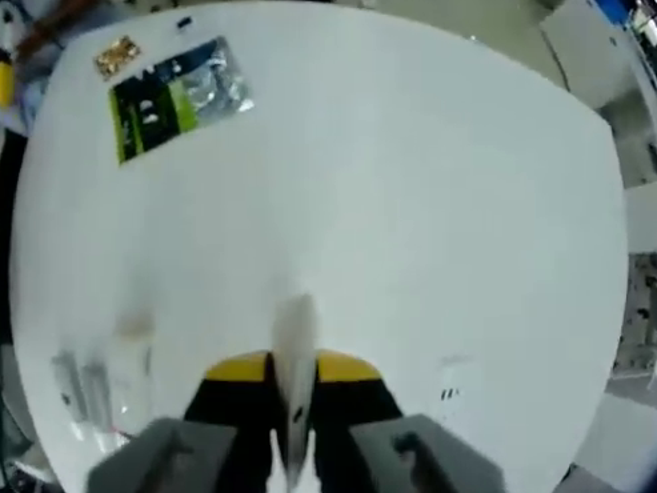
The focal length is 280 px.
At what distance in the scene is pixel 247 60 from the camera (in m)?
0.248

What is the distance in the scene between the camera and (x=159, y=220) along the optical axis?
0.757 feet

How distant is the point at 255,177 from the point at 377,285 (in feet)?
0.502

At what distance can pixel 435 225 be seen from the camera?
0.271m

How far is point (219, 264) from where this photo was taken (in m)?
0.239

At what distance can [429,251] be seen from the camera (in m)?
0.270

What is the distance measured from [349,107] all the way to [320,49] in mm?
85

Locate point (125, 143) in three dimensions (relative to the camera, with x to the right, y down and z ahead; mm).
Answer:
(-214, -109, 225)

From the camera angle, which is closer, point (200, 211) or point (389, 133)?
point (200, 211)

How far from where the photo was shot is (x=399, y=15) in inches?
43.07

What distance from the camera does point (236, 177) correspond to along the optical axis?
0.244m

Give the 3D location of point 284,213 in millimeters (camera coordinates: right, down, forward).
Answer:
(-40, -30, 249)

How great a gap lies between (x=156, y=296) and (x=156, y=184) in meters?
0.111

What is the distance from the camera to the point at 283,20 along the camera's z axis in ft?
0.841

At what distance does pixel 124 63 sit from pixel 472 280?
0.493 meters

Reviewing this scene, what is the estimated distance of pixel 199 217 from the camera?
0.237m

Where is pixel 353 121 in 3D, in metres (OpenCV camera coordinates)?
(0.028, -0.125, 0.263)

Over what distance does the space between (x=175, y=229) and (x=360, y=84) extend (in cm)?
24.5

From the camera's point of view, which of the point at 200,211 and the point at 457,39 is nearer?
the point at 200,211

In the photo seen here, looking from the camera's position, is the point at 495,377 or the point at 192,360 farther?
the point at 495,377

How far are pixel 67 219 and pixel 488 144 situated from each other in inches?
20.07
